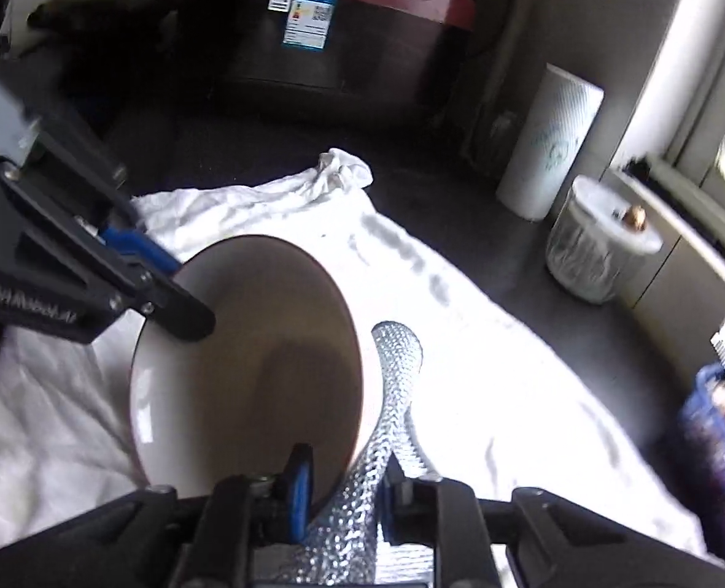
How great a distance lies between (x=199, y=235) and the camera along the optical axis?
0.995 feet

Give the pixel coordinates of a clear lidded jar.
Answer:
(596,247)

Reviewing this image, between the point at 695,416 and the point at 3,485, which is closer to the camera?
the point at 3,485

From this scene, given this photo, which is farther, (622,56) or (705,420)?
(622,56)

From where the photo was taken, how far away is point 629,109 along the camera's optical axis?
41.7cm

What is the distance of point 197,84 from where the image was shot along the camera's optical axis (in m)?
0.479

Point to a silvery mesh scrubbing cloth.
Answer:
[372,468]

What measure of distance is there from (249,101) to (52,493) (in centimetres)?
45.9

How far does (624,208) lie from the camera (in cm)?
39.3

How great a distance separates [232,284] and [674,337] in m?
0.410

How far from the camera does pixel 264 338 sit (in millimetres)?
151

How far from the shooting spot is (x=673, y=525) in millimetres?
209

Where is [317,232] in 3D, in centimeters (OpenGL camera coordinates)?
(-3.5, 4.8, -35.5)

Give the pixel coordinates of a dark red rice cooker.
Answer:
[342, 20]

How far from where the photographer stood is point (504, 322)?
1.060ft

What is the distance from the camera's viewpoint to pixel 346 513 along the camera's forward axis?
100 millimetres

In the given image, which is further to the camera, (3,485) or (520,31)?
(520,31)

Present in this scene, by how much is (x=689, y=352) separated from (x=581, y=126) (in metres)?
0.262

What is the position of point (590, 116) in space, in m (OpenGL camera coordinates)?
(0.251, 0.202, -0.435)

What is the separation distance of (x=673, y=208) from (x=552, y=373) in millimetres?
286
